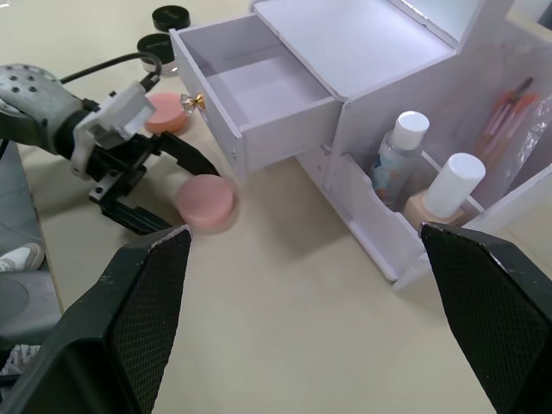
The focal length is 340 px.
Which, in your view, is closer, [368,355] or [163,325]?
[163,325]

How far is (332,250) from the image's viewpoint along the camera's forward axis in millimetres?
313

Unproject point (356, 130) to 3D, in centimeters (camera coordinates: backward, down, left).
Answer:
(-27.3, -5.8, -6.4)

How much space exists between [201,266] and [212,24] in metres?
0.216

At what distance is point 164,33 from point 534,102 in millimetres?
454

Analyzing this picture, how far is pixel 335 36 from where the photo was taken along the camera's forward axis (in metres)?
0.292

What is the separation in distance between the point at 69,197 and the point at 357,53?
0.299 meters

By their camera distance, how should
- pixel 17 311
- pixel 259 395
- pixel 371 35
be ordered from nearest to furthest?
pixel 259 395 < pixel 371 35 < pixel 17 311

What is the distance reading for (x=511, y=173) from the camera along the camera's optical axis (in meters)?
0.247

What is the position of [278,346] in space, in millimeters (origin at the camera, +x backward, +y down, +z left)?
(-264, 112, -1)

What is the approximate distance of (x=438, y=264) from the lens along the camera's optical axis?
0.312 feet

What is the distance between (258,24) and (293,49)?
0.070 m

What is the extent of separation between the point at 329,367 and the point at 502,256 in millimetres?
218

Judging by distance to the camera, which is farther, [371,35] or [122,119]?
[371,35]

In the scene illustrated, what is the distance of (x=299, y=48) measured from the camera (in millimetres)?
279

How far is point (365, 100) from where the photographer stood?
25.0 centimetres

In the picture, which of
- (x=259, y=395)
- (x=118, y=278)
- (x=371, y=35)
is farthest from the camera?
(x=371, y=35)

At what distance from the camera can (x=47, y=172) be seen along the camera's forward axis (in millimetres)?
345

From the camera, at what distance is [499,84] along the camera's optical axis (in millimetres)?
311

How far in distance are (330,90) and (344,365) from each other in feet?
0.689

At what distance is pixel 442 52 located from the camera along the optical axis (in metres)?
0.280

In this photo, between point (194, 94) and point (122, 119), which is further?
point (194, 94)

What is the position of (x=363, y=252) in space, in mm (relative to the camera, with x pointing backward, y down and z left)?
(-313, 46, -80)
